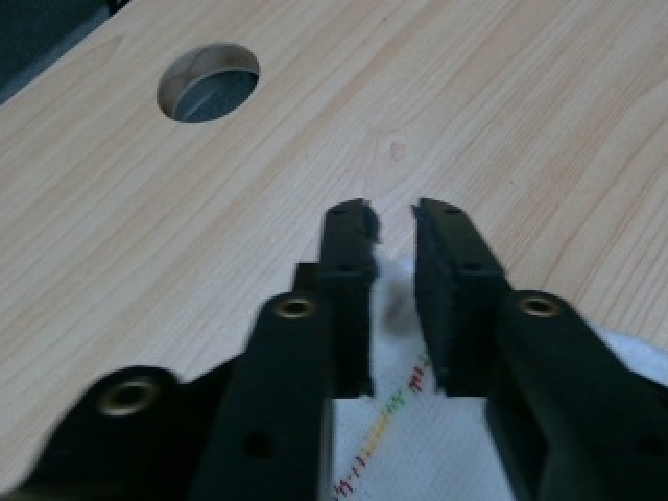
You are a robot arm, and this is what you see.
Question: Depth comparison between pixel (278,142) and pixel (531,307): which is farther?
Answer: Pixel (278,142)

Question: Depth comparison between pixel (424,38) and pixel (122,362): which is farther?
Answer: Pixel (424,38)

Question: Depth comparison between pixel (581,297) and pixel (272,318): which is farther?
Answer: Pixel (581,297)

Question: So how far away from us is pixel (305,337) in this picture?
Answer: 6.8 centimetres

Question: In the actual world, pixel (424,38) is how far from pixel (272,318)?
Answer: 17.2 centimetres

